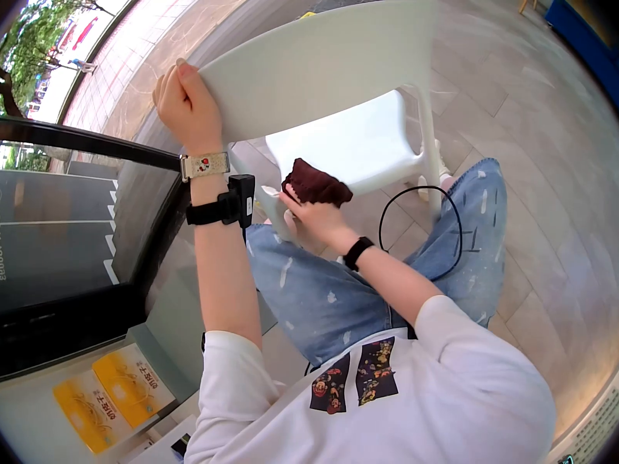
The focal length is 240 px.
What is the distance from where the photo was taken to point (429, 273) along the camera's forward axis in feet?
1.373

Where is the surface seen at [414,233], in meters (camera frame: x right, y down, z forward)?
(0.438, 0.006, 0.927)

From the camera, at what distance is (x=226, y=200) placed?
0.247 metres

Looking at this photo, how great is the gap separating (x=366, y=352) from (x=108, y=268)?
2.389m

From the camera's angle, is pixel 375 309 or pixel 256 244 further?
pixel 256 244

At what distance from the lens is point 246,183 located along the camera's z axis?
0.295 meters

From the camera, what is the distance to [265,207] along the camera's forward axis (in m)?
0.471

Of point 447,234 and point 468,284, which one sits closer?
point 468,284

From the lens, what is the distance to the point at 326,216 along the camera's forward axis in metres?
0.430

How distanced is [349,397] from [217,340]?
17.6 centimetres

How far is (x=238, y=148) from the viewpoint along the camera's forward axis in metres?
1.101

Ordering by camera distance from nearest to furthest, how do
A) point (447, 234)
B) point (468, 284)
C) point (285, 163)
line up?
point (468, 284) → point (447, 234) → point (285, 163)

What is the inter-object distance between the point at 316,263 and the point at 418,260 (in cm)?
22.6

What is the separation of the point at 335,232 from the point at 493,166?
438 mm

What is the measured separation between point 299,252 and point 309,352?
0.231 m

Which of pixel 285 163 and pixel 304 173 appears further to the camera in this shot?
pixel 285 163

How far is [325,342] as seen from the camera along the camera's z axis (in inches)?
17.88

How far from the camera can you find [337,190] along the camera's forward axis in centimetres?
42.2

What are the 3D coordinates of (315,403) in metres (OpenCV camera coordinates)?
(0.008, 0.192, 0.217)

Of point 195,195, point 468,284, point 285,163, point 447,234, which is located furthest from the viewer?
point 285,163

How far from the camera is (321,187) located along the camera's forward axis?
1.392 ft

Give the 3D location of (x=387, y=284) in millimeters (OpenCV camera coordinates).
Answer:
(118, 79, 340)

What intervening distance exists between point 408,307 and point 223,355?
0.268 m
